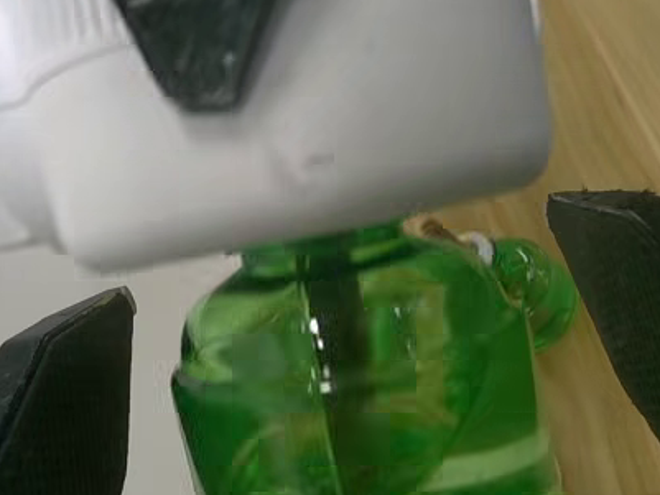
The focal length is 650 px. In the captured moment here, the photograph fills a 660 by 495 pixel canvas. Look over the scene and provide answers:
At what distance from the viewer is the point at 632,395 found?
0.088 m

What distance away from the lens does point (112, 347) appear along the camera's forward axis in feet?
0.303

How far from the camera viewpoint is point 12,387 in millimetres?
70

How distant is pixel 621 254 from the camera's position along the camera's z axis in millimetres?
83
